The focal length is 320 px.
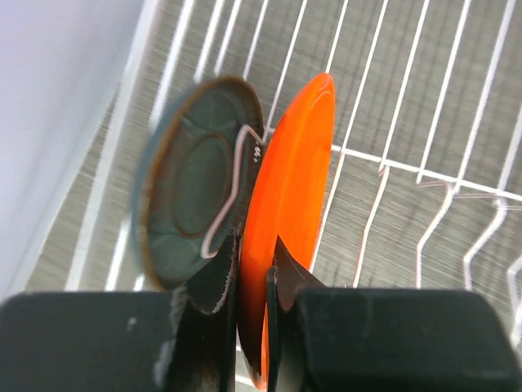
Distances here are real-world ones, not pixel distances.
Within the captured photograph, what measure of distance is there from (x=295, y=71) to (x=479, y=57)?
0.498 ft

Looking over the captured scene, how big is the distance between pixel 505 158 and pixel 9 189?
15.62 inches

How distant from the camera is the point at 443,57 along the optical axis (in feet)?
0.861

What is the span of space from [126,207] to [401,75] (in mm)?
256

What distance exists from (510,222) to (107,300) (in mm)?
319

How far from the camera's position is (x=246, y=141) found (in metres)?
0.236

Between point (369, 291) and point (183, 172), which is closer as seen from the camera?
point (369, 291)

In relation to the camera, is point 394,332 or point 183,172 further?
point 183,172

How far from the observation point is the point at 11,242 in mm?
271

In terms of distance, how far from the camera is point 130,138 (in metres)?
0.273

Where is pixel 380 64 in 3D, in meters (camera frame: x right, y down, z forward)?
(0.099, -0.109, 0.265)

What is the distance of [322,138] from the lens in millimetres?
204

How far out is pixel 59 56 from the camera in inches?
9.15

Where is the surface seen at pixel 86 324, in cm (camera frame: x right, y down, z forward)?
(-1.7, 1.3, 3.2)

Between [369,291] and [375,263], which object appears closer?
[369,291]

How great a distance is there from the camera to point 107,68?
27.3 centimetres

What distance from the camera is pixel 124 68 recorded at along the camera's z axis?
0.273 metres
